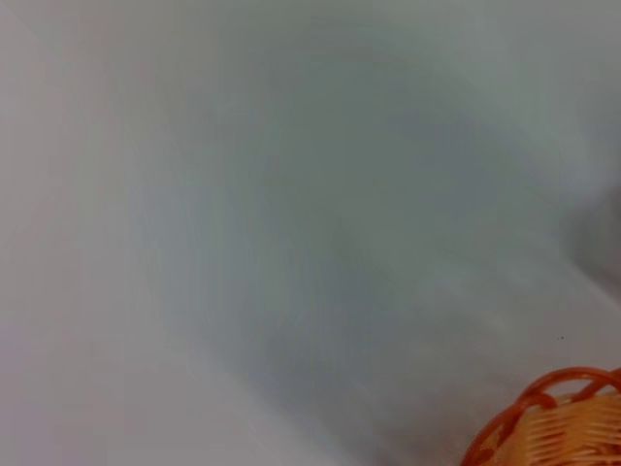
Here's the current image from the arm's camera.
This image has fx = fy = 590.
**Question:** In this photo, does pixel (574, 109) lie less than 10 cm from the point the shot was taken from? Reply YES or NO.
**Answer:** NO.

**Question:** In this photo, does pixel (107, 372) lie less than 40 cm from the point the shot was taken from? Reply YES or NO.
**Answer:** YES.

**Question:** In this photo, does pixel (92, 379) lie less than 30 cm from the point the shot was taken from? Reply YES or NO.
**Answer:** YES.

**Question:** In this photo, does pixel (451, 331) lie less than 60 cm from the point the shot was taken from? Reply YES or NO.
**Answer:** YES.

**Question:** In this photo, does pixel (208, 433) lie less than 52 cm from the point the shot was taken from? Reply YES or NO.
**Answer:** YES.

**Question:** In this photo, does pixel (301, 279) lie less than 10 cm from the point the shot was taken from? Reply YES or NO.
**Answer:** NO.

